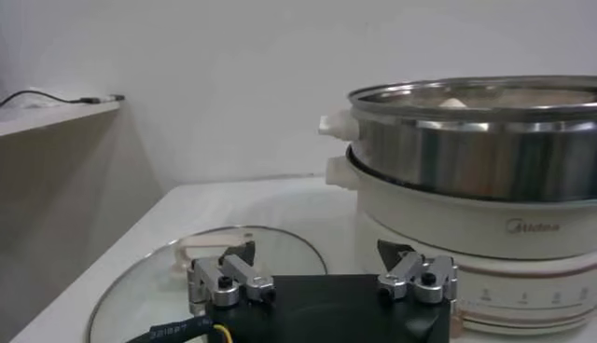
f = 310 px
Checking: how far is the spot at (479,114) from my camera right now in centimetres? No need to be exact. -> 22cm
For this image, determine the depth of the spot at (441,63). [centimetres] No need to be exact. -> 64cm
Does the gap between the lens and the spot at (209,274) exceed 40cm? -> no
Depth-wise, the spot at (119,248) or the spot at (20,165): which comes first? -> the spot at (119,248)
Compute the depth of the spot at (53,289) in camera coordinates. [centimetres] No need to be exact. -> 85cm
